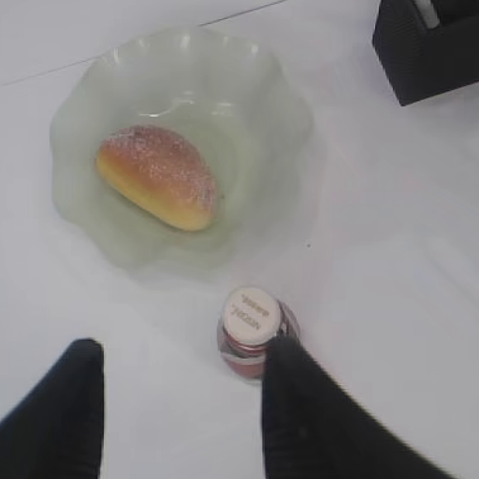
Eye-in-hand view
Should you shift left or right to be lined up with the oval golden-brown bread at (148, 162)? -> That's left.
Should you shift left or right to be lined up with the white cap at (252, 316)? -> That's right.
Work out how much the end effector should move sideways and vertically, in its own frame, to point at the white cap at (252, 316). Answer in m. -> Move the gripper 0.041 m to the right and 0.099 m down.
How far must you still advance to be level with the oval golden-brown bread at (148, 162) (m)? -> It's 0.375 m.
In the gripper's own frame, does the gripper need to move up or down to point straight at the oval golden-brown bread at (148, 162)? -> Move down.
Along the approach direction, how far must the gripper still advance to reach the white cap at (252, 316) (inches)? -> 7.8 in more.
